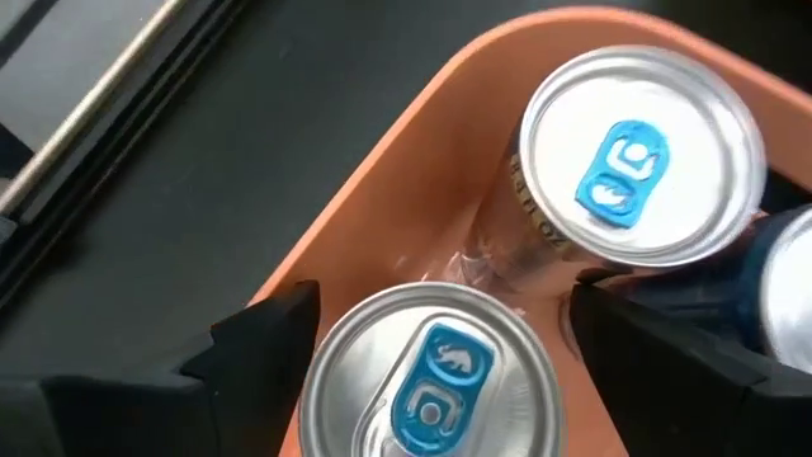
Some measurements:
Give the fingertip-relative position of the soda can at pixel (627, 189), gripper frame. In inches, please. Answer in a sentence.
=> Move the gripper 1.3 inches right, 1.4 inches up and 0.7 inches back.
